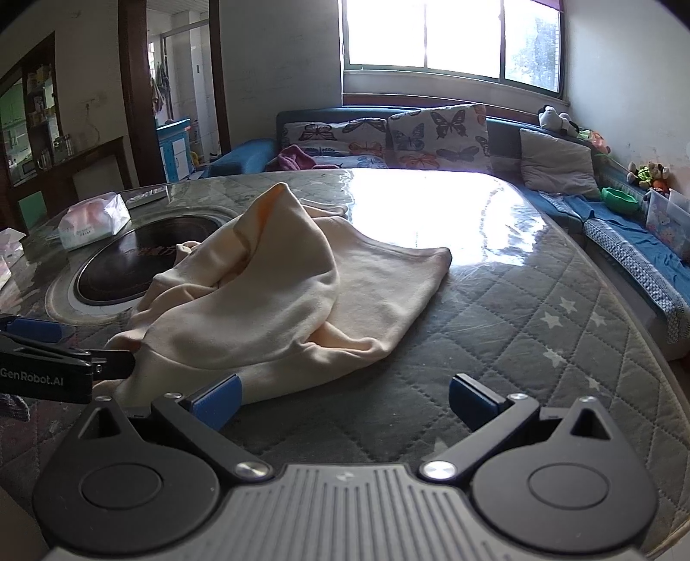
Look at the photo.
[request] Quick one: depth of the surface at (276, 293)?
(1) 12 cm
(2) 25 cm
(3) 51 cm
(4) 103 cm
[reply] 2
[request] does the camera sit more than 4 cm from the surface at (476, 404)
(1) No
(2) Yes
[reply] 2
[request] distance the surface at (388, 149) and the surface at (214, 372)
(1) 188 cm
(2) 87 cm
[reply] 1
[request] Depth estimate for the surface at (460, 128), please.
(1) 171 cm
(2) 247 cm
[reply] 1
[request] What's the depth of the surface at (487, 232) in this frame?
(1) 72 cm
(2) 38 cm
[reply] 2
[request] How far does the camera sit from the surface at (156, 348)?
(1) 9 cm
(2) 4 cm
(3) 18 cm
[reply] 3
